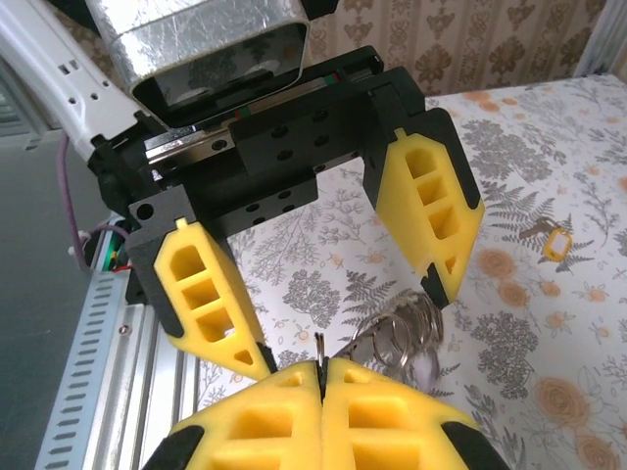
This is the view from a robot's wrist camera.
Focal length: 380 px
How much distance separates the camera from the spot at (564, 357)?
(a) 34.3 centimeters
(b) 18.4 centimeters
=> a
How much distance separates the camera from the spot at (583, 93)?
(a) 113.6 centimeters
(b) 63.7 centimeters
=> b
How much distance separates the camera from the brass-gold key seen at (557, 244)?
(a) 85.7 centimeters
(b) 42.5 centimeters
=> b
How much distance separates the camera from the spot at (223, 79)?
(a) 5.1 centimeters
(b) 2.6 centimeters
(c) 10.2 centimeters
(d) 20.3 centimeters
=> c
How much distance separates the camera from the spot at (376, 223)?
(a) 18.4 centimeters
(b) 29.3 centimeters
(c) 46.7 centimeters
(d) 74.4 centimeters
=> c
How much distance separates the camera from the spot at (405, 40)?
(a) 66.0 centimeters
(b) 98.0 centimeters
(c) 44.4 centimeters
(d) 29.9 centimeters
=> a
